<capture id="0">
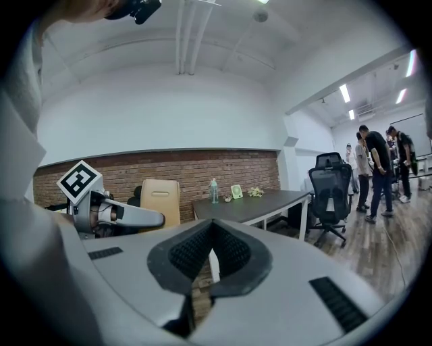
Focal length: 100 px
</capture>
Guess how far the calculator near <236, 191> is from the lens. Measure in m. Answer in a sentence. I'd estimate 1.23 m.
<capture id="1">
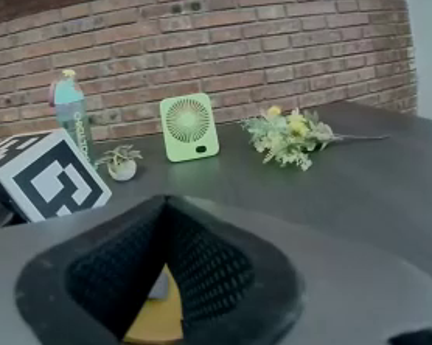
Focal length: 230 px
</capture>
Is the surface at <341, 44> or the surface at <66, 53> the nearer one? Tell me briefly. The surface at <66, 53>, it seems.
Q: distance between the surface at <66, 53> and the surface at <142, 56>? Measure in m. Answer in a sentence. That's roughly 0.29 m.
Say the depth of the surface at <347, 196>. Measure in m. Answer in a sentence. It's roughly 0.38 m from the lens.
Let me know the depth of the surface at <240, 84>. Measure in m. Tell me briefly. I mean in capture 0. Close to 1.63 m.
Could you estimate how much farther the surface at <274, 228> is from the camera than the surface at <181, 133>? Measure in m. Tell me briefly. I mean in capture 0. Just about 0.36 m.
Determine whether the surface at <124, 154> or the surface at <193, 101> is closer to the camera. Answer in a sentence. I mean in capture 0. That would be the surface at <124, 154>.
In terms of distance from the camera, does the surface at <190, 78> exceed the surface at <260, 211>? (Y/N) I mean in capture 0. Y
